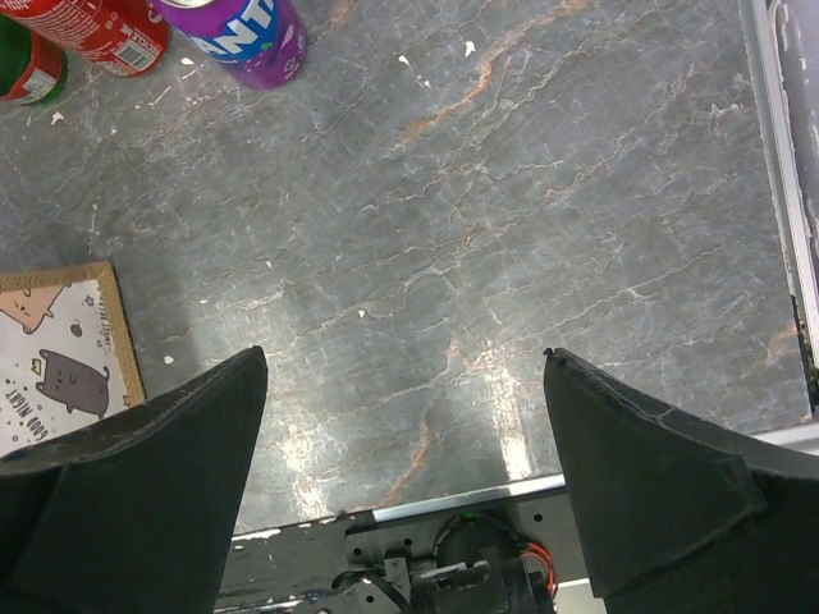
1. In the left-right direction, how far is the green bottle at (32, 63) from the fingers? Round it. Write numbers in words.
left: twenty-five centimetres
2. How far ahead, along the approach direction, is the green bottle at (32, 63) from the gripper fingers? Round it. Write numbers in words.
twenty-six centimetres
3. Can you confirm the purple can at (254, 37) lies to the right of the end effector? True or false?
false
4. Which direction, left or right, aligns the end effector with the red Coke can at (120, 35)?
left
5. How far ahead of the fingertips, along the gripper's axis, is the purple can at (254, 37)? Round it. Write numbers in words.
twenty-two centimetres
